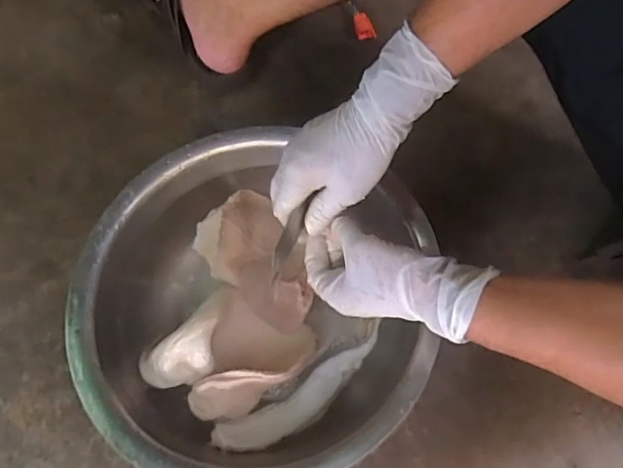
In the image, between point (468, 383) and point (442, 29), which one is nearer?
point (442, 29)

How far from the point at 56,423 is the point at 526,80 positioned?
2.262 ft

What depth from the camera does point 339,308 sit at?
43.6 centimetres

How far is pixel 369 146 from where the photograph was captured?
39.5 cm

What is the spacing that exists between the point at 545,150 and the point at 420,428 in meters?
0.38

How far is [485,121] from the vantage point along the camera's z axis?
2.172ft

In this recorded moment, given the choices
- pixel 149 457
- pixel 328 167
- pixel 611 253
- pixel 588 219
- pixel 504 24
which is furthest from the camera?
pixel 588 219

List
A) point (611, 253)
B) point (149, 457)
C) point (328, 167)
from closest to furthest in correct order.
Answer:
point (328, 167), point (149, 457), point (611, 253)

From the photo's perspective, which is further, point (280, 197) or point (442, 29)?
point (280, 197)

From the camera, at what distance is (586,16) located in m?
0.38

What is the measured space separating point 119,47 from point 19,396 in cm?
44.4

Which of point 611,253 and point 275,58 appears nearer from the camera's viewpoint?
point 611,253

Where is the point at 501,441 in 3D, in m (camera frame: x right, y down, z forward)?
(0.202, 0.217, 0.532)

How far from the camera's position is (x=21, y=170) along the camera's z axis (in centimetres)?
66.8

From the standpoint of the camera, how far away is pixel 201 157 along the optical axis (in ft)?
1.81

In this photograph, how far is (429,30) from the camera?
35.9cm

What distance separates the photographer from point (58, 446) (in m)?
0.56

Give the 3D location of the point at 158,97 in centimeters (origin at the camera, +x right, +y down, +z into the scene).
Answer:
(-19.2, -17.7, 69.5)

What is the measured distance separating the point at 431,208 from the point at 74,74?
0.49 metres

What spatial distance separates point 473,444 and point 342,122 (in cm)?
36.1

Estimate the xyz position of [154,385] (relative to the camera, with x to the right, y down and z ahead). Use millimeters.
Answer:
(-143, 141, 521)

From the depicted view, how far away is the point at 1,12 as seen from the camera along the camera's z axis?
0.78m

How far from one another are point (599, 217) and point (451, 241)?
0.18 meters
